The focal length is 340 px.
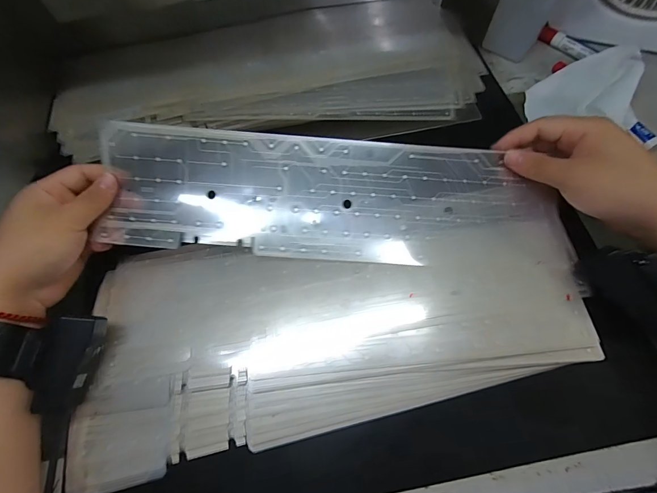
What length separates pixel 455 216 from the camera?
314mm

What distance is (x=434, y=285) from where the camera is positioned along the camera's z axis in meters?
0.29

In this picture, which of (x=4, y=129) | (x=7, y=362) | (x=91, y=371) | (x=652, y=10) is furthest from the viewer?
(x=652, y=10)

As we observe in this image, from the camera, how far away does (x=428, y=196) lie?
12.46 inches

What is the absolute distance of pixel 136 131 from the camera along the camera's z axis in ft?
0.99

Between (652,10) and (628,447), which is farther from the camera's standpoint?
(652,10)

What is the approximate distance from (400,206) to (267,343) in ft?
0.56

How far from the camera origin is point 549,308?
28.3cm

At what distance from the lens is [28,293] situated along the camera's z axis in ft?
0.85

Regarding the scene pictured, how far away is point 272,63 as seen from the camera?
37.9 centimetres

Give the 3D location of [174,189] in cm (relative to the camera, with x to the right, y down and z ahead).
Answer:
(-14.2, -5.2, 31.2)

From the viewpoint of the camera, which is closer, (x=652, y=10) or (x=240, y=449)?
(x=240, y=449)

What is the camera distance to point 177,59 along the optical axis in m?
0.44

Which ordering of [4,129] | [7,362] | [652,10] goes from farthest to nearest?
[652,10], [4,129], [7,362]

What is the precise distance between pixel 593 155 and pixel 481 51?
0.24m

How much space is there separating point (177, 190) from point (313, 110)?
15.6cm

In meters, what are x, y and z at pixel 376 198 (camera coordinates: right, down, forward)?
(0.044, -0.044, 0.314)

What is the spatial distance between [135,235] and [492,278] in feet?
1.03

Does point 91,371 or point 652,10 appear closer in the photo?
point 91,371

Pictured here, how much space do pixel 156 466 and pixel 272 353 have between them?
119mm

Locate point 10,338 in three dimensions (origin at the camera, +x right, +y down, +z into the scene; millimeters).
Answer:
(-229, 66, 244)

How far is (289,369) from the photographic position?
271 millimetres

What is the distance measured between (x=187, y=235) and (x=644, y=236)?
14.82 inches
